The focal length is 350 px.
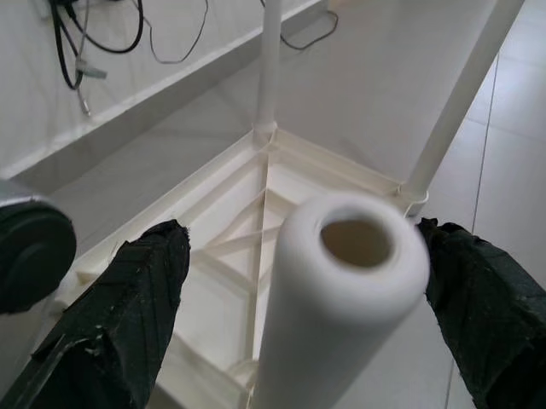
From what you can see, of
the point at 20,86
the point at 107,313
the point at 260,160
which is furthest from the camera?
the point at 260,160

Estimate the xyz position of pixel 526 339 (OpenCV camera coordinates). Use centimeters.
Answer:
(4.7, 2.5, 6.4)

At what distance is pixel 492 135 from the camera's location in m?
0.847

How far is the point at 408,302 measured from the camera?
0.279 feet

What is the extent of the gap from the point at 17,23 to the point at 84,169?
0.843 ft

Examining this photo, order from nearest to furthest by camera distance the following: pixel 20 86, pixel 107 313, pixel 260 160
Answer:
pixel 107 313, pixel 20 86, pixel 260 160

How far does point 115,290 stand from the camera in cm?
6.8

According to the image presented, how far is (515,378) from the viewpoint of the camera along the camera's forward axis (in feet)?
0.220

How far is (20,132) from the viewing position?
55.1cm

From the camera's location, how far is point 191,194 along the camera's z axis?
24.12 inches

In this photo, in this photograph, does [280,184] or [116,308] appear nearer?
[116,308]

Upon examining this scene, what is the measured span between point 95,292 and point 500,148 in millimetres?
951

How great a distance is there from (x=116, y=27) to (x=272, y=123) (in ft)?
1.073

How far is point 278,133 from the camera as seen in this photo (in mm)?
739

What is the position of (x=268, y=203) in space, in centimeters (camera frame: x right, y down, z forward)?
(-0.6, -0.1, 60.9)

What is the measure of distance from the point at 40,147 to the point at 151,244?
63.1 cm

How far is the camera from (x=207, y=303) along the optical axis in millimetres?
467

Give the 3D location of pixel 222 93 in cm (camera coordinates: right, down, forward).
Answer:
(-12.5, -28.0, 87.8)

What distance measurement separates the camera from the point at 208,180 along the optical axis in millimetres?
644

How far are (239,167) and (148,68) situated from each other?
294mm

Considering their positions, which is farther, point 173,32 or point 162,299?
point 173,32

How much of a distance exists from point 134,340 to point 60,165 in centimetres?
67.3
